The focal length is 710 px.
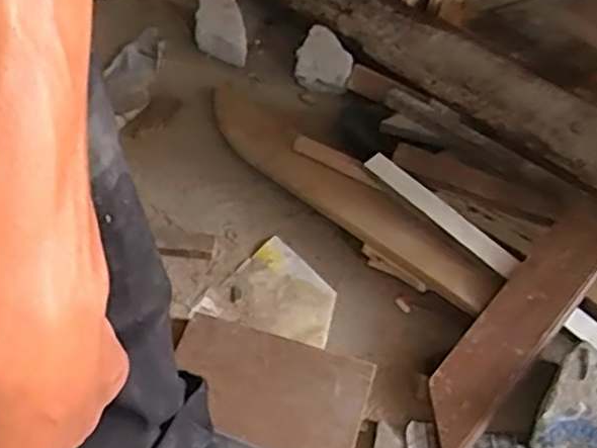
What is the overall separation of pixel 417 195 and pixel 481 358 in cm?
24.8

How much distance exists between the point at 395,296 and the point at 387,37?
0.46 meters

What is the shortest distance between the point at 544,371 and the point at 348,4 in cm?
67.4

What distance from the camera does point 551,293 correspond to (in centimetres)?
88.4

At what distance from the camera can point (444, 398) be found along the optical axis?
2.739 ft

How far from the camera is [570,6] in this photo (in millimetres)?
1274

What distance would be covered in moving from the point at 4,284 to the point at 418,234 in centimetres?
80.0

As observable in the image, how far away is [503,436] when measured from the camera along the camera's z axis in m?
0.84

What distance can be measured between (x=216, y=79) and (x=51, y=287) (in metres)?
1.04

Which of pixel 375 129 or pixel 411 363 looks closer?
pixel 411 363

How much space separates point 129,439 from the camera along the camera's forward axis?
42.4 centimetres

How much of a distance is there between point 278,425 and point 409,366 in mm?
339

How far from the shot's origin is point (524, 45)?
114.5 cm

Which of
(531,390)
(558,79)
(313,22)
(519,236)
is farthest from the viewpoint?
(313,22)

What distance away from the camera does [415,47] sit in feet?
3.80

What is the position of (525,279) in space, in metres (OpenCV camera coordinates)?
(0.292, 0.072, 0.903)

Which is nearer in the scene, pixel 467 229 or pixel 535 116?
pixel 467 229

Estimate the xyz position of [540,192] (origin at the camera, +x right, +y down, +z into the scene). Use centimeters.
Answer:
(34.9, -4.5, 101.4)

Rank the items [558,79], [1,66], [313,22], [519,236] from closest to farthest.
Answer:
[1,66] < [519,236] < [558,79] < [313,22]

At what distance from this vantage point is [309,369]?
621 millimetres

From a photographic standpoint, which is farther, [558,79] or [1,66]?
[558,79]

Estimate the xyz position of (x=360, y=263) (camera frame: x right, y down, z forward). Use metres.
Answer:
(0.087, 0.055, 0.989)

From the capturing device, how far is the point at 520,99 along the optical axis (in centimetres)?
108.2
